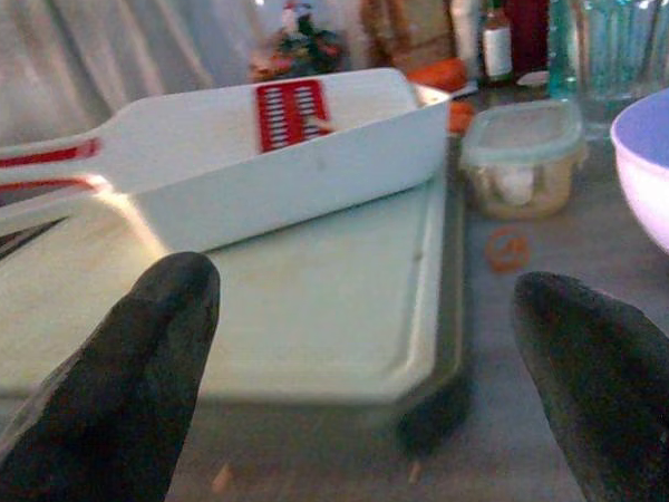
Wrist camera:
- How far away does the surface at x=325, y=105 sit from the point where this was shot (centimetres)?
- 26.3 centimetres
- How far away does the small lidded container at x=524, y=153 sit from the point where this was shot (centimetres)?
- 22.6 centimetres
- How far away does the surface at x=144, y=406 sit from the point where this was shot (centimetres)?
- 6.4 centimetres
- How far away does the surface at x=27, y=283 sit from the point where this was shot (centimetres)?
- 26.3 centimetres
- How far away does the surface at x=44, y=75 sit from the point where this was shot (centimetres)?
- 73.6 centimetres
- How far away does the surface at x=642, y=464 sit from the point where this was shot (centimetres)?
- 6.0 centimetres
